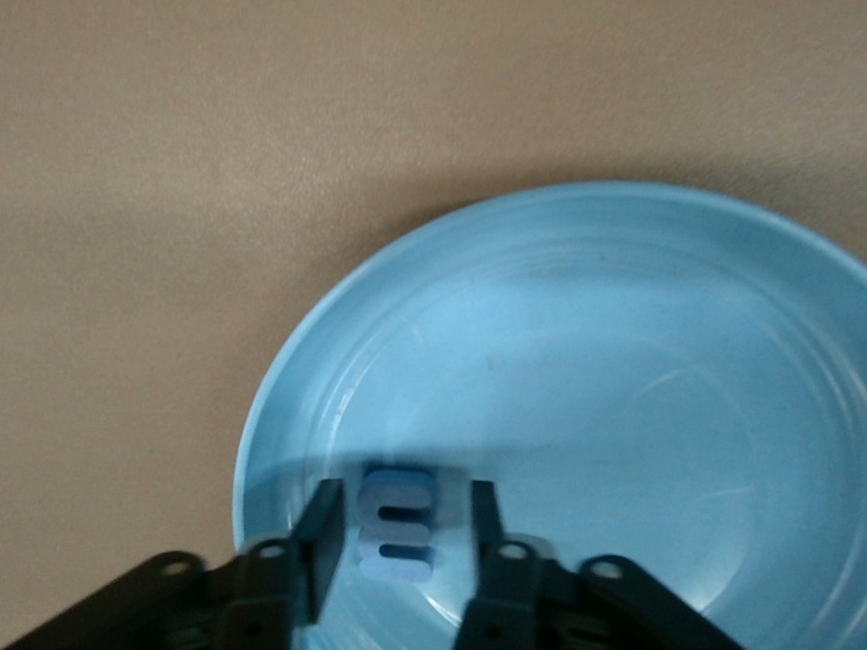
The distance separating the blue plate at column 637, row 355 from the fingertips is 8.9 cm.
